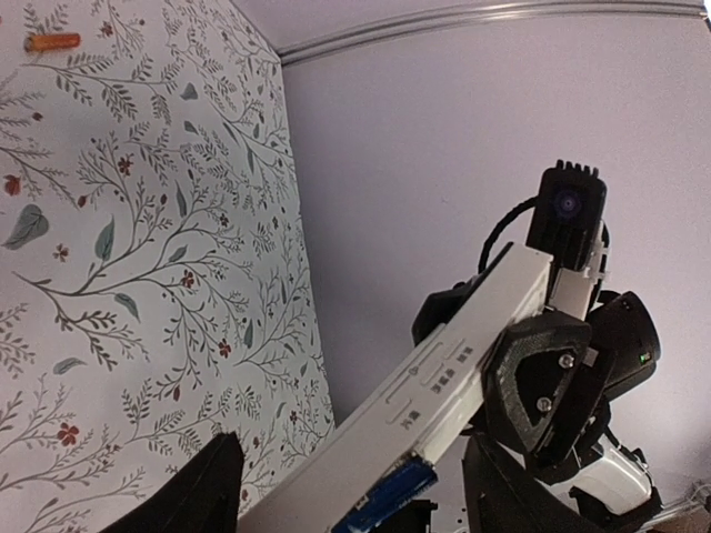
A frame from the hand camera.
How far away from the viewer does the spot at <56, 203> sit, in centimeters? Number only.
17.2

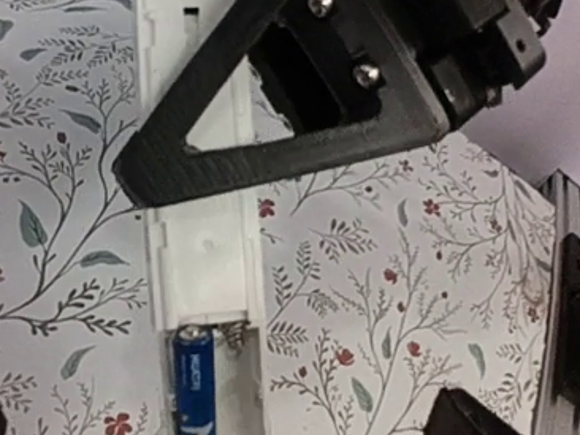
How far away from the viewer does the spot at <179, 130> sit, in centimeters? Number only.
12.5

